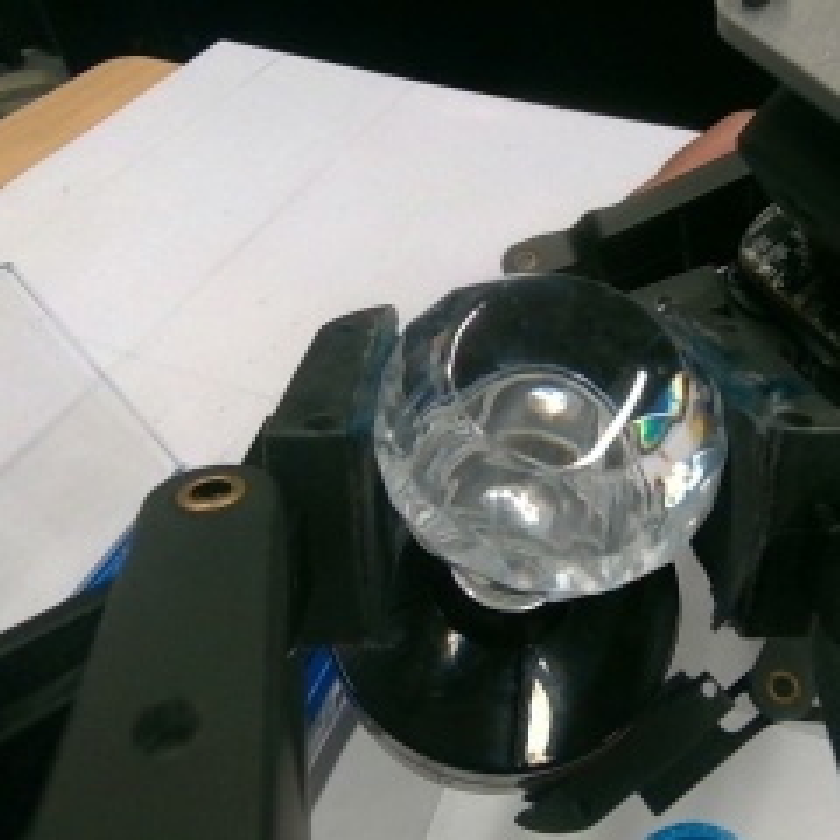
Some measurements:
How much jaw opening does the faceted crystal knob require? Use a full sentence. From the image, the width of the faceted crystal knob is estimated at 4.0cm.
